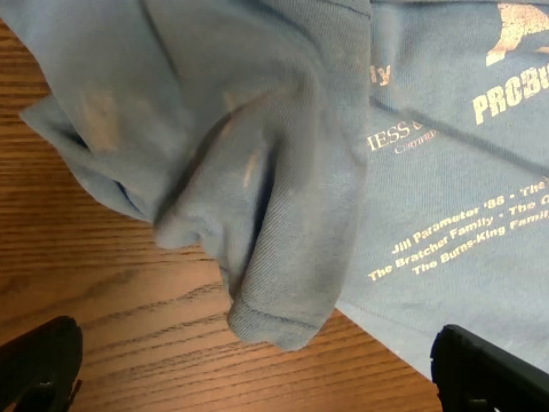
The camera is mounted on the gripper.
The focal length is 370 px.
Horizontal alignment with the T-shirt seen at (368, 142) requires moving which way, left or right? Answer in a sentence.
I'm going with right.
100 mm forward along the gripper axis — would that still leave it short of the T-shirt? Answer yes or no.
no
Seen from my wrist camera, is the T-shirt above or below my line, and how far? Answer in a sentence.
It's 29 mm up.
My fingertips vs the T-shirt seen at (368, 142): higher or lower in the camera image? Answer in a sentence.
The fingertips are lower in the camera image.
